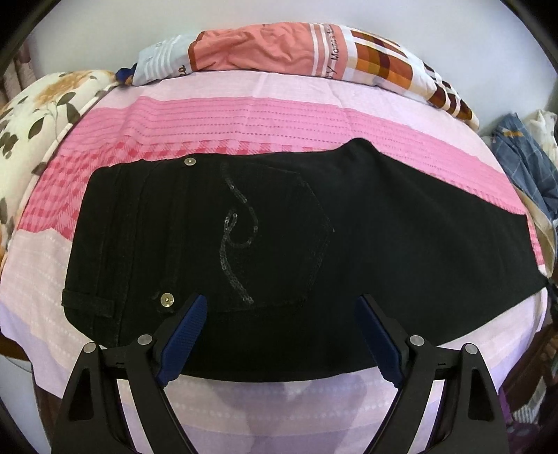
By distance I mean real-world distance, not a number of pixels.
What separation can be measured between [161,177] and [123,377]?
14.5 cm

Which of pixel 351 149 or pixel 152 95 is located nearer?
pixel 351 149

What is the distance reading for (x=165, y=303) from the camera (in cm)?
12.1

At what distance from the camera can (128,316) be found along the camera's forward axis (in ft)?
0.364

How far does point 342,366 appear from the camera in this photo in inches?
4.97

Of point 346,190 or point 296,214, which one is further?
point 346,190

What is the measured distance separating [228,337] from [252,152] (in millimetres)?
193

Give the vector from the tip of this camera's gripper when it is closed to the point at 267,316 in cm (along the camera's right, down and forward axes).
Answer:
(-0.7, 1.8, 0.4)

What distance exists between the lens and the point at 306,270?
0.151 metres

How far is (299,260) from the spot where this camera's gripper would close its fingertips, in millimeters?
32

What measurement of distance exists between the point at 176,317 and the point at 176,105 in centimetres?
34.8

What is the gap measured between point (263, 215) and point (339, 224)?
6.2 centimetres

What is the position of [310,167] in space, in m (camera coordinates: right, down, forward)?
(0.029, -0.064, 0.189)

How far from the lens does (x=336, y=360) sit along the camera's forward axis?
12.8cm

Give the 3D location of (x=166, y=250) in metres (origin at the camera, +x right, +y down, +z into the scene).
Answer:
(-0.078, 0.009, 0.135)

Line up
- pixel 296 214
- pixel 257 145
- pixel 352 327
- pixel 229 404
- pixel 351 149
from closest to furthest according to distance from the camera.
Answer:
pixel 229 404 → pixel 352 327 → pixel 296 214 → pixel 351 149 → pixel 257 145

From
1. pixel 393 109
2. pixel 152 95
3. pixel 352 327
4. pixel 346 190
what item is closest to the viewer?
pixel 352 327

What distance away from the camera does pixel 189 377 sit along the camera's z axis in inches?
4.61

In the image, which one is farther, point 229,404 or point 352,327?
point 352,327

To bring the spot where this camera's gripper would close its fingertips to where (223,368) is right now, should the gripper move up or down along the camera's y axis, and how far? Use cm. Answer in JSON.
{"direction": "down", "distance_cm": 4.9}

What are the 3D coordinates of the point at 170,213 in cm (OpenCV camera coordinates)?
(-8.1, -1.7, 14.3)

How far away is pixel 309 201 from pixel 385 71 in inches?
17.93

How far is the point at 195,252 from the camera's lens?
0.458ft

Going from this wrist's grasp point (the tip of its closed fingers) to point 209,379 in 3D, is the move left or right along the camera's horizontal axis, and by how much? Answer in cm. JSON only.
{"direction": "left", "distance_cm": 4.5}

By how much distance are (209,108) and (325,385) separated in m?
0.368

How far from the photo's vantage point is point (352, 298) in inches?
5.85

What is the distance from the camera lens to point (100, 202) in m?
0.130
